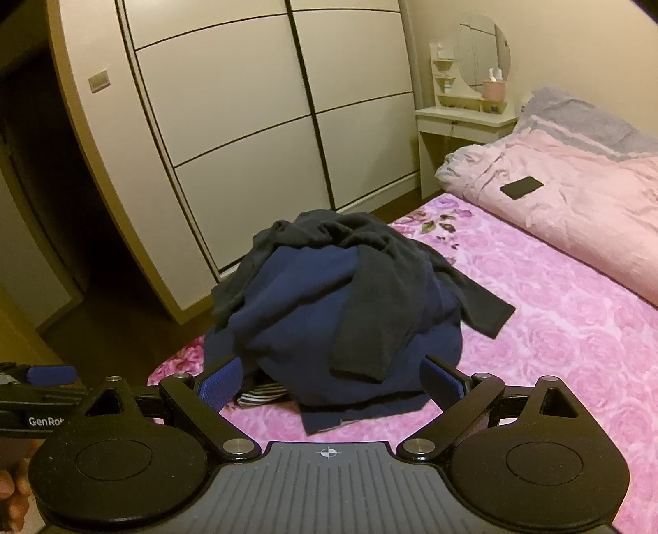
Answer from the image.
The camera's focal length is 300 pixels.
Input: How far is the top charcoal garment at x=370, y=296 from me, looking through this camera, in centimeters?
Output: 52.5 cm
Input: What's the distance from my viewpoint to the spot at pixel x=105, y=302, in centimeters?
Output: 201.7 cm
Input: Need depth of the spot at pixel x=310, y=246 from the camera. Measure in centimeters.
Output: 59.1 cm
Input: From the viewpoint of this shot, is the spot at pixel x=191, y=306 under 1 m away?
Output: no
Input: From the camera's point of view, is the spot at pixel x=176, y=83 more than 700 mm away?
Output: yes
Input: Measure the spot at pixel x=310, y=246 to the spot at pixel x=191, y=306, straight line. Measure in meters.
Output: 1.321 m
